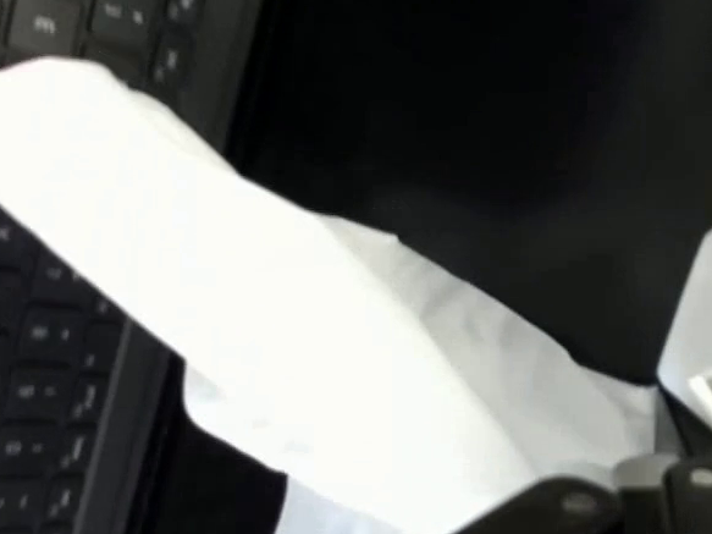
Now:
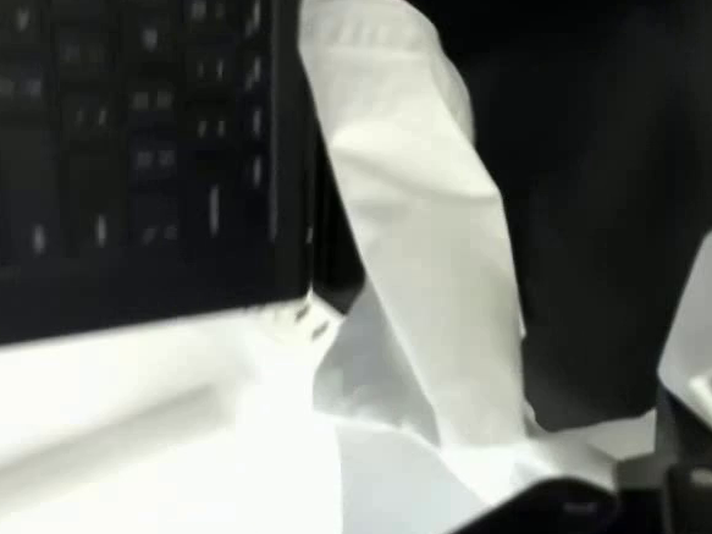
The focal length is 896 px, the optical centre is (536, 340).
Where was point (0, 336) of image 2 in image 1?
out of view
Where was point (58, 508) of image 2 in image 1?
out of view
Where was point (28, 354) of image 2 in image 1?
out of view
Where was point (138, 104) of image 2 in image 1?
out of view
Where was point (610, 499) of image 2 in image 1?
on the gripper
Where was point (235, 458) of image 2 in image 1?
out of view
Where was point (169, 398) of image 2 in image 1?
out of view
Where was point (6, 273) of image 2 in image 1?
out of view
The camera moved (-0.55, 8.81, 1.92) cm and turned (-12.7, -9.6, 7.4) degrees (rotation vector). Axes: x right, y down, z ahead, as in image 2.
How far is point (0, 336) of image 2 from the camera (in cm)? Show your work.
Match in image 1: out of view, so can't triangulate
Estimated depth ≈ 28.5 cm
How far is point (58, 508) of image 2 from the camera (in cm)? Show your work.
Match in image 1: out of view, so can't triangulate
Estimated depth ≈ 33.9 cm
